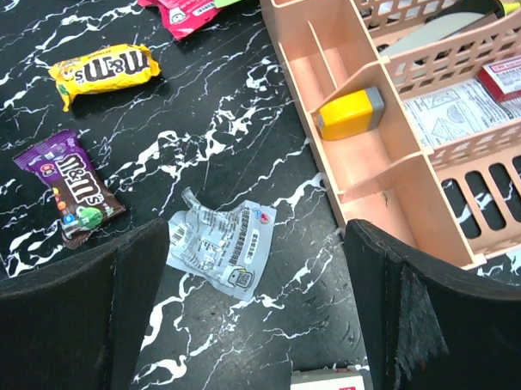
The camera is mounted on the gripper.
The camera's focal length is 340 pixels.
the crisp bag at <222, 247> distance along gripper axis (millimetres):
64
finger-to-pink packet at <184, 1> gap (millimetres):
350
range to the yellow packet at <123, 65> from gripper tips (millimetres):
304
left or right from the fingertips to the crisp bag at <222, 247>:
left
